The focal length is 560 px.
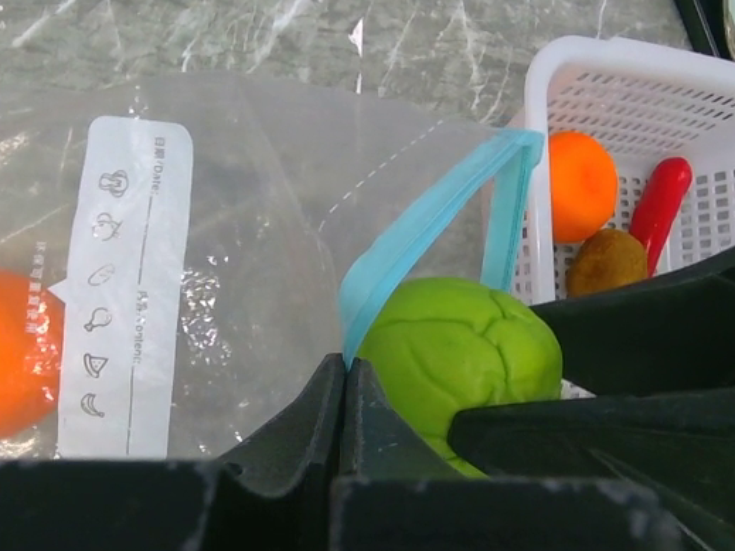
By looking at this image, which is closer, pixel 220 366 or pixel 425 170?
pixel 220 366

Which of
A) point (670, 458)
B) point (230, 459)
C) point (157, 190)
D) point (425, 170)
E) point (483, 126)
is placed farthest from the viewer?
point (483, 126)

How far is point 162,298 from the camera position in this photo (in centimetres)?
29.4

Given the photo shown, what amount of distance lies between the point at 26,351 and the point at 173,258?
8.4 centimetres

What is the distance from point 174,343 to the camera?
0.969 ft

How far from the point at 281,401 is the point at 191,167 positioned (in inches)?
5.63

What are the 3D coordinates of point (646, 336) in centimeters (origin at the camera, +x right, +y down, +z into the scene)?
(9.6, 2.1, 18.7)

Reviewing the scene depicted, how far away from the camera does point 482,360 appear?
0.155 metres

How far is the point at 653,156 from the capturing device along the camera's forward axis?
17.64 inches

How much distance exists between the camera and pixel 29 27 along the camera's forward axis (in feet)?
0.966

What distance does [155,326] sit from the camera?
11.37 inches

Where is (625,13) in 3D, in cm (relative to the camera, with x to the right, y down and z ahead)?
(21.9, -22.3, 47.6)

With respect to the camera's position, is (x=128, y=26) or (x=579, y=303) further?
(x=128, y=26)

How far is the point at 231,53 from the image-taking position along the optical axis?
33.7cm

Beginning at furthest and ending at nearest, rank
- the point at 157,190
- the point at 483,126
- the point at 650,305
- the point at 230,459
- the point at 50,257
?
1. the point at 483,126
2. the point at 157,190
3. the point at 50,257
4. the point at 650,305
5. the point at 230,459

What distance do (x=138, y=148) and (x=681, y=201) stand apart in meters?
0.412

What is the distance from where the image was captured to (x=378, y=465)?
77mm

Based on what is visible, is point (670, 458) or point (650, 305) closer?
point (670, 458)

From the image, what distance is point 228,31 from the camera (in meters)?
0.337

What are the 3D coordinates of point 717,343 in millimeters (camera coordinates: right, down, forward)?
(117, 23, 181)

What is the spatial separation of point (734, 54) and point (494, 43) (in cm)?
25.2

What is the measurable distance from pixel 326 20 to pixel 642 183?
0.941ft

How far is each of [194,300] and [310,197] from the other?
0.097 m
